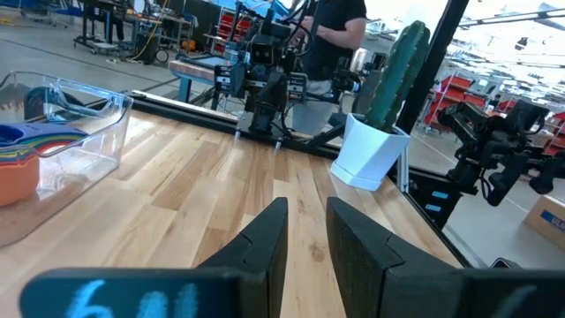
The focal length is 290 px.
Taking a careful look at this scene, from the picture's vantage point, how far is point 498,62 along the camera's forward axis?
4197mm

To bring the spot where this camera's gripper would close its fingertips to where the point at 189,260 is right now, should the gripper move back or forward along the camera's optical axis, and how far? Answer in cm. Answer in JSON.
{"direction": "forward", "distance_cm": 20.8}

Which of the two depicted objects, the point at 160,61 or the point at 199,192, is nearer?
the point at 199,192

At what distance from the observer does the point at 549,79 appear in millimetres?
4003

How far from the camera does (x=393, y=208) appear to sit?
0.588 metres

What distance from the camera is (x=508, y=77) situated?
419.2 cm

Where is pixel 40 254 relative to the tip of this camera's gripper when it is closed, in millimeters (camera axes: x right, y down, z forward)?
(-246, 71, 163)

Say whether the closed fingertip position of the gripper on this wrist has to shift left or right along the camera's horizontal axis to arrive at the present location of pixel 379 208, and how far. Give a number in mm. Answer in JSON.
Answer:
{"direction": "right", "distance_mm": 180}

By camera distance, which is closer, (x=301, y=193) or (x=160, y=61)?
(x=301, y=193)

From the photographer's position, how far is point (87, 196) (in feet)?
1.206

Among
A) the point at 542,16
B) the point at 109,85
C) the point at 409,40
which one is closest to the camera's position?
the point at 409,40

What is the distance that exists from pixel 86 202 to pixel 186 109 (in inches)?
18.30

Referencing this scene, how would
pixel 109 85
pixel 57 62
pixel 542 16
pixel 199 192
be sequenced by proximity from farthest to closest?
pixel 542 16 > pixel 57 62 > pixel 109 85 > pixel 199 192

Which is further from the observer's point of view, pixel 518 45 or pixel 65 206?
pixel 518 45

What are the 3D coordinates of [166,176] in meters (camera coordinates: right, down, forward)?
(-0.194, 0.024, 0.467)

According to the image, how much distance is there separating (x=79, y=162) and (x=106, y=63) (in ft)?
15.552

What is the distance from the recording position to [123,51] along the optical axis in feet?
14.963

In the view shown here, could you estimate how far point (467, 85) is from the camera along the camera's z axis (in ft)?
14.460

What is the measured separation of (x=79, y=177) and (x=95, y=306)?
0.415 metres

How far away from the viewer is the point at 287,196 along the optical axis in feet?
1.702

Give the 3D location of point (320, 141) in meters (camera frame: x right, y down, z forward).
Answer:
(0.097, -0.053, 0.764)

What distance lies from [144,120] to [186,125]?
0.096m

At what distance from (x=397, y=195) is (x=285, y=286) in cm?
43.4

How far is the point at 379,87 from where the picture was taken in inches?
23.61

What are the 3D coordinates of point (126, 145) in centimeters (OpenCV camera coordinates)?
(-29.3, -3.0, 52.8)

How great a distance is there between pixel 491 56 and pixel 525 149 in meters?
4.534

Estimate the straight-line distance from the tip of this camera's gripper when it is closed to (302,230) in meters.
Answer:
0.334
